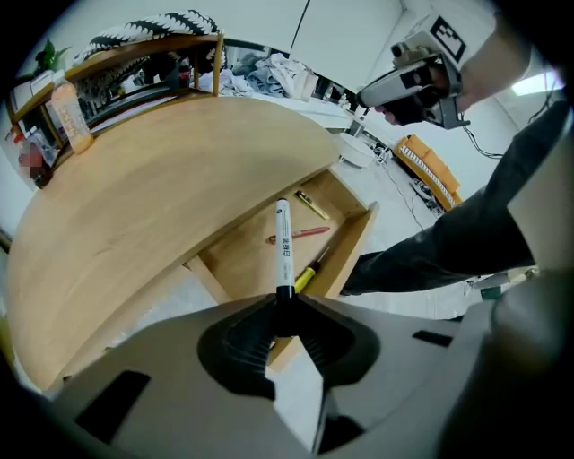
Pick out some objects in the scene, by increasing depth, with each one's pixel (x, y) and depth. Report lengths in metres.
wooden drawer: [239, 264], 0.215 m
yellow screwdriver: [312, 269], 0.239 m
red pen: [272, 239], 0.254 m

